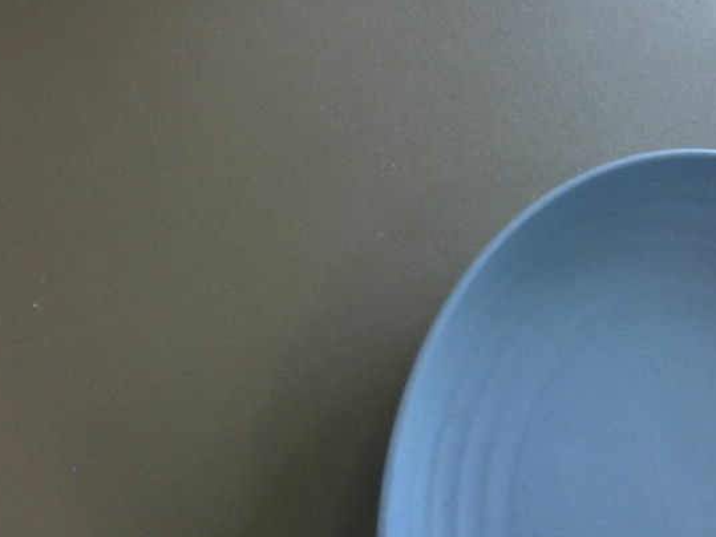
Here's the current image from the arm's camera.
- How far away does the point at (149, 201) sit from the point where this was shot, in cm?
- Maybe 17.3 centimeters.
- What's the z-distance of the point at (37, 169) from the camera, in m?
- About 0.169 meters.
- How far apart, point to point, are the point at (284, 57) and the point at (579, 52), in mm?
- Just about 105 millimeters.
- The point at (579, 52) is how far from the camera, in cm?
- 21.6 centimeters, roughly.
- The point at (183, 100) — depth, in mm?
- Estimated at 181 millimeters.
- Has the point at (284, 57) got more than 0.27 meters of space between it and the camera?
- no
